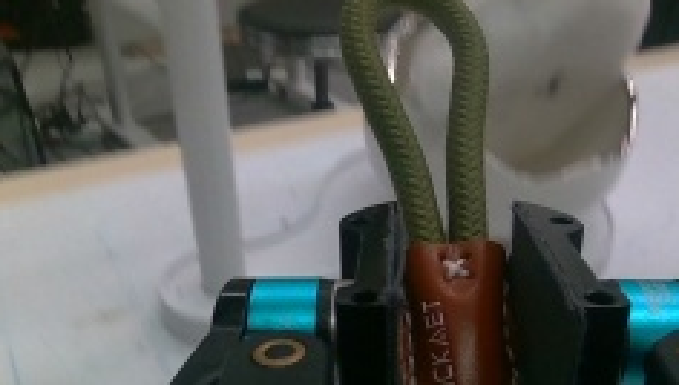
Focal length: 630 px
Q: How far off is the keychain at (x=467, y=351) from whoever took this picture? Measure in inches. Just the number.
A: 3.6
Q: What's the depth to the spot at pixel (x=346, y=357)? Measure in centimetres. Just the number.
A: 8.1
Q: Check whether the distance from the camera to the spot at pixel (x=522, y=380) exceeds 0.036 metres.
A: Yes
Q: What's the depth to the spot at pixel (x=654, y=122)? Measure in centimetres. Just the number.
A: 49.9
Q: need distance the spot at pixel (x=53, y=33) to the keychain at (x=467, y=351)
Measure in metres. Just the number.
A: 2.753
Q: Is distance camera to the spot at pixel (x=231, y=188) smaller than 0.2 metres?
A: No
